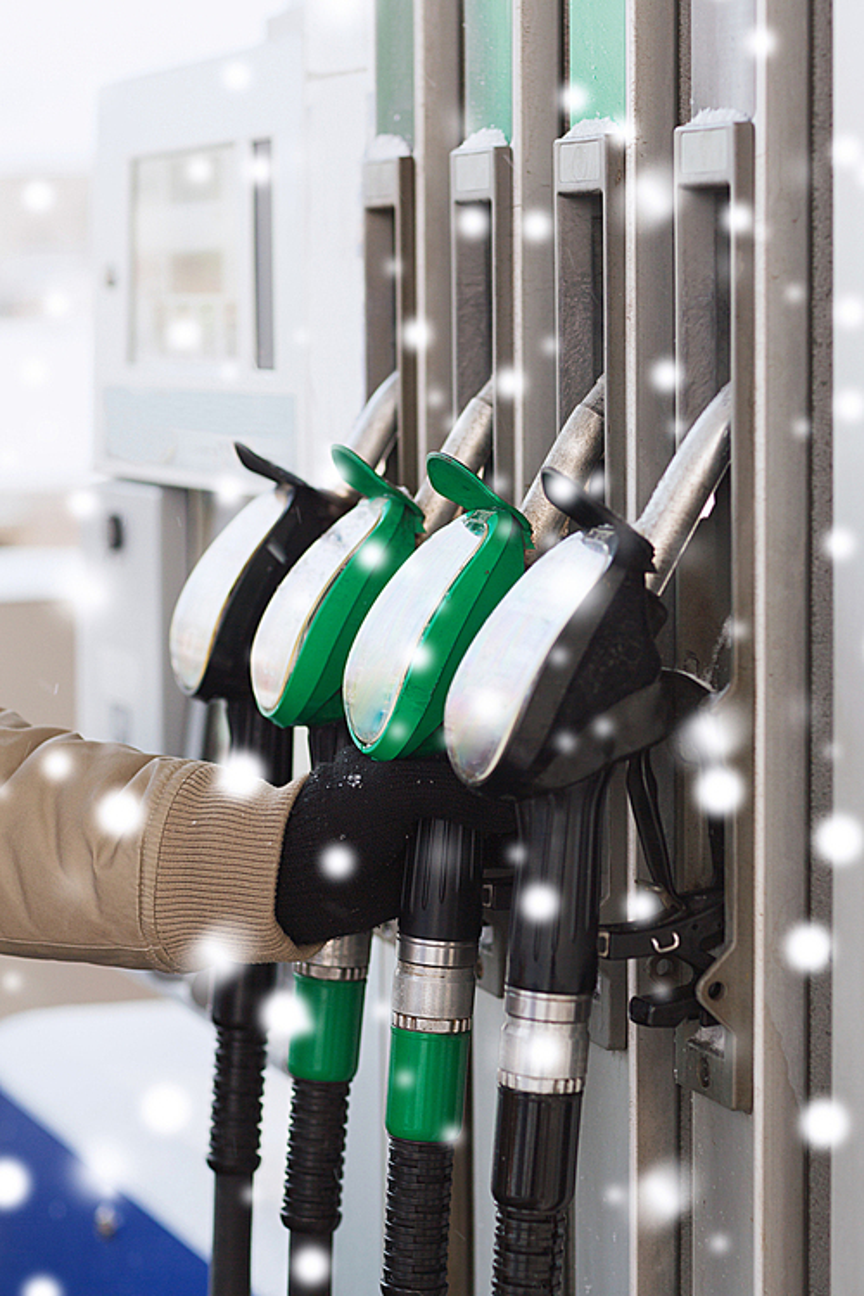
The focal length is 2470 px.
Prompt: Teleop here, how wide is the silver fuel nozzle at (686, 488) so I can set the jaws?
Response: 0.03 meters

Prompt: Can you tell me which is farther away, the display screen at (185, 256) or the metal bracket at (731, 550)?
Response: the display screen

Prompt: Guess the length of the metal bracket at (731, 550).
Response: 0.51 meters

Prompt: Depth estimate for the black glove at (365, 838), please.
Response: 1.30 meters

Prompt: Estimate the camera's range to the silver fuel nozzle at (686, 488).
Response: 1.24 meters

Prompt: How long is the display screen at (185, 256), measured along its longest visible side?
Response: 0.18 meters

